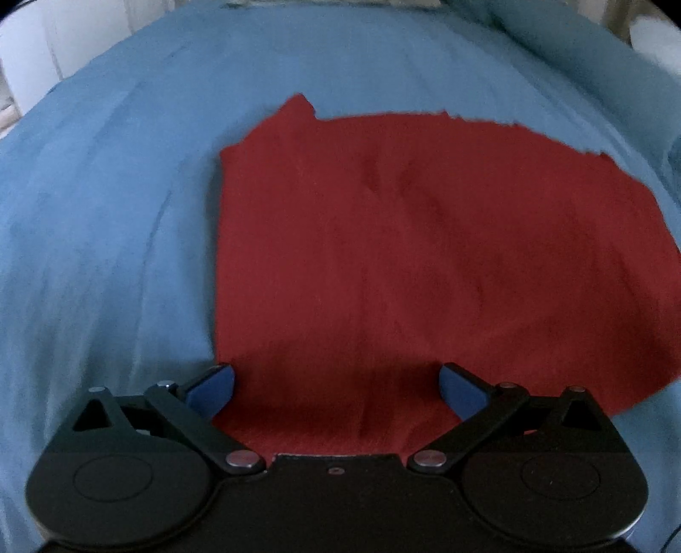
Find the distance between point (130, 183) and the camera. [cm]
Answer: It's roughly 18.5 cm from the lens.
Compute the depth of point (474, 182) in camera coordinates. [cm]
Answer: It's about 18.9 cm away.
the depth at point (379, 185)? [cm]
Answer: Estimated at 17.9 cm.
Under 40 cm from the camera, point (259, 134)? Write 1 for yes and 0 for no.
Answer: 1
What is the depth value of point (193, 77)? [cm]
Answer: 28.6 cm.
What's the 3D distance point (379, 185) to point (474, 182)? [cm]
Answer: Roughly 6.9 cm in a straight line.
